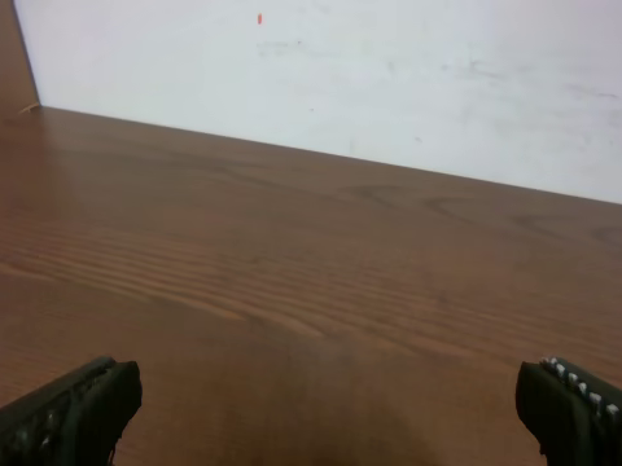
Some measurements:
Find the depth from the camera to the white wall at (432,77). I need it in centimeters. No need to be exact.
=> 53
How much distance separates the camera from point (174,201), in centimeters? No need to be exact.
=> 46
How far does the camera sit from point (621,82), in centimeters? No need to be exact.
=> 49
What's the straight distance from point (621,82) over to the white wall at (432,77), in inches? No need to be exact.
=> 9
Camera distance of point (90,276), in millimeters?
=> 353
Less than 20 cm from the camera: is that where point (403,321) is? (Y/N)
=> N
